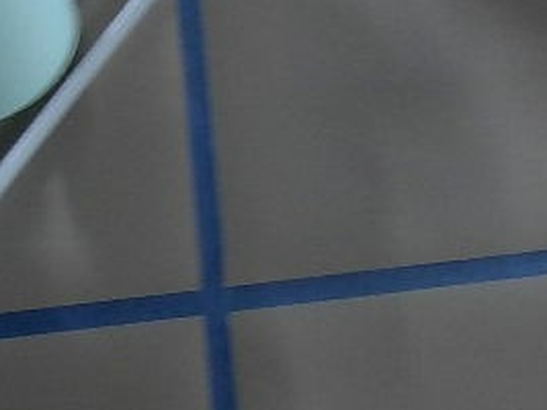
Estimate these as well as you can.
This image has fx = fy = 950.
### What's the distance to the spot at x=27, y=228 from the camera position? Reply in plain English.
The depth is 36.9cm.

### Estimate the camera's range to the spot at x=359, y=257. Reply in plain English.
The depth is 36.4cm.

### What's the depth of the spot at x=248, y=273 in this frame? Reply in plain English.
About 36.4cm from the camera.

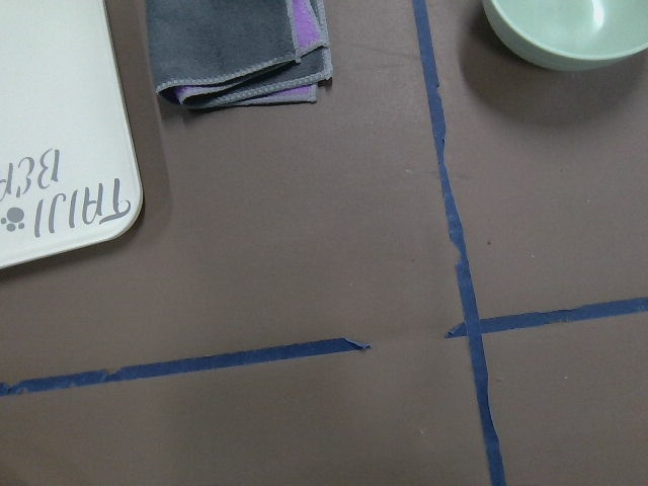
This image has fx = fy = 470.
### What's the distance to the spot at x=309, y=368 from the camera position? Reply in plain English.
The depth is 33.4cm.

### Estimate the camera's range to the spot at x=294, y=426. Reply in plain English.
The depth is 33.0cm.

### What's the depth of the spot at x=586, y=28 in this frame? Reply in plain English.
About 34.5cm from the camera.

